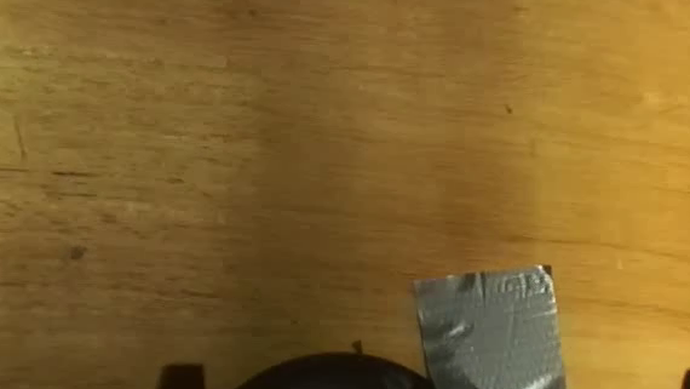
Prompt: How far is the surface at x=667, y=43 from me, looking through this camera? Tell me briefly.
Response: The surface at x=667, y=43 sits about 325 millimetres away.

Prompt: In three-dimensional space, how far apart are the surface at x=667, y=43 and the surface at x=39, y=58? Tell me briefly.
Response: The distance is about 213 millimetres.

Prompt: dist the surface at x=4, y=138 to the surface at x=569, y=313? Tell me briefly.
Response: 190 millimetres

